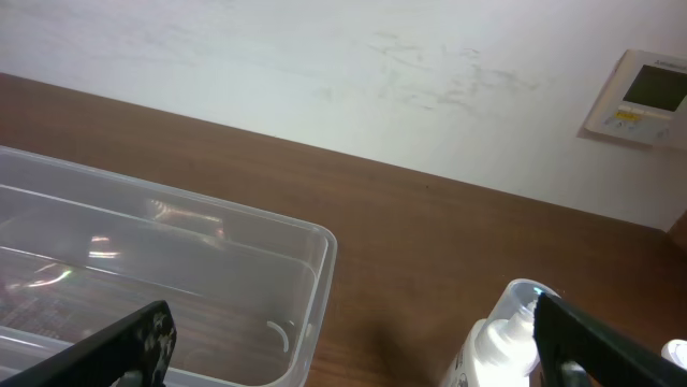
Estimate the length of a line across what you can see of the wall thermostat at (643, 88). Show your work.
True span ≈ 13.3 cm
Endpoints: (633, 140), (651, 52)
Span in pixels = sqrt((651 - 633)^2 + (140 - 52)^2) = 90 px
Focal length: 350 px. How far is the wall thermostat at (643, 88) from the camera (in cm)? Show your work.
Distance = focal length * true span / span in pixels = 350 * 13.3 / 90 = 51.7 cm
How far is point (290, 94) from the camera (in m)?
0.597
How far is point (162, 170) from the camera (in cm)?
46.7
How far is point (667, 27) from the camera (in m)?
0.490
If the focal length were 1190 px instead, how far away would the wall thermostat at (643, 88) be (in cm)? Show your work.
Distance = focal length * true span / span in pixels = 1190 * 13.3 / 90 = 175.9 cm
